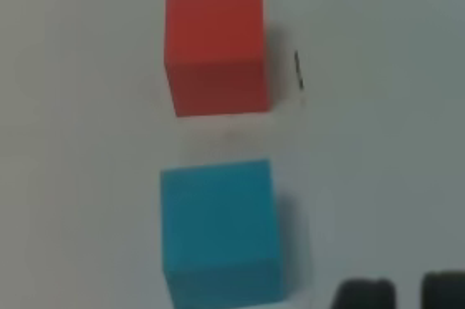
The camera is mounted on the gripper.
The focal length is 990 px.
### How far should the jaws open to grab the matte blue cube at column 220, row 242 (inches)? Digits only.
1.6

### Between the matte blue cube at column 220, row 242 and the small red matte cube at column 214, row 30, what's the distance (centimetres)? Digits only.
9.2

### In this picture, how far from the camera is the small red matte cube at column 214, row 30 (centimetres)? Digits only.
39.6

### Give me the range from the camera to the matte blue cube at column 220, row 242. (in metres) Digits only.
0.344

